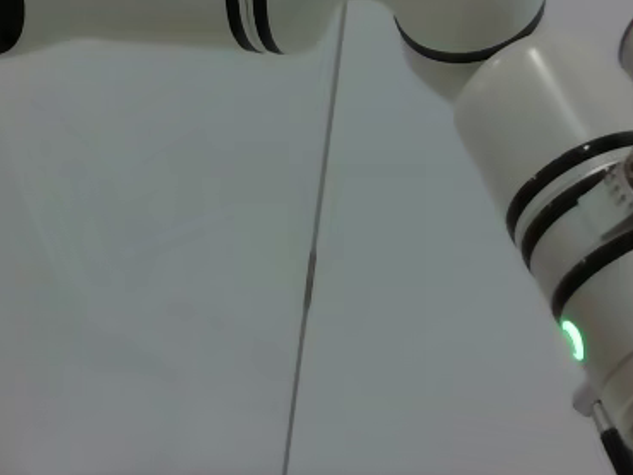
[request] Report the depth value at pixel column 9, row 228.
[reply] 73.7 cm
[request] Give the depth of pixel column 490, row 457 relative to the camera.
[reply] 85.2 cm
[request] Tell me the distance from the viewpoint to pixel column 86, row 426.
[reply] 76.1 cm
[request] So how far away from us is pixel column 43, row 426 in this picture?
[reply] 75.1 cm
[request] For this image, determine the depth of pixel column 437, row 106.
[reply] 81.0 cm
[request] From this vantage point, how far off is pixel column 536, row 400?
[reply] 85.5 cm
